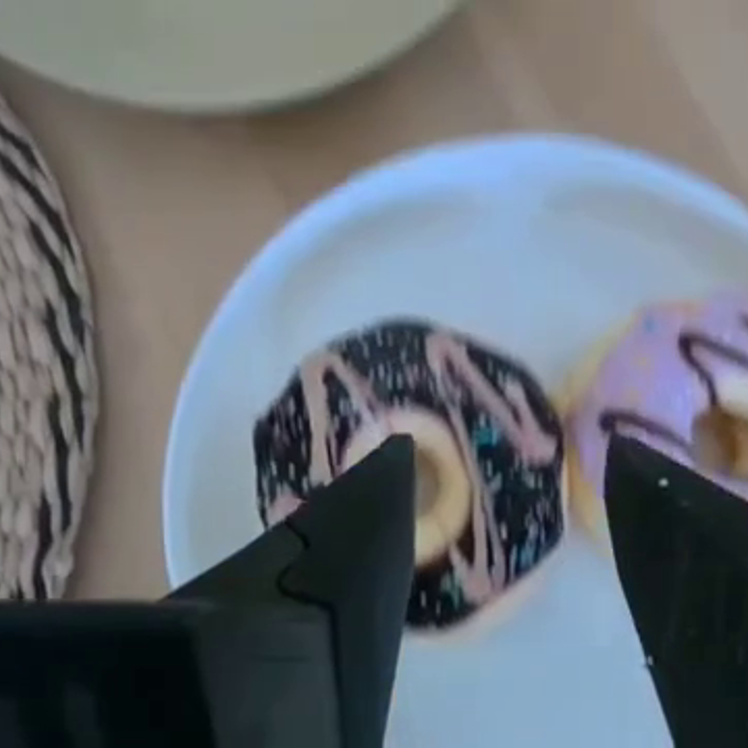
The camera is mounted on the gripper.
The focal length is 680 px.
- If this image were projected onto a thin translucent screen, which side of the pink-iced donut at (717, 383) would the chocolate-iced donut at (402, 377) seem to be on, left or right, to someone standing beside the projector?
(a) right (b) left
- b
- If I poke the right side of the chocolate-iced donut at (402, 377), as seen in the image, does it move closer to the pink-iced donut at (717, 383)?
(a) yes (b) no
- b
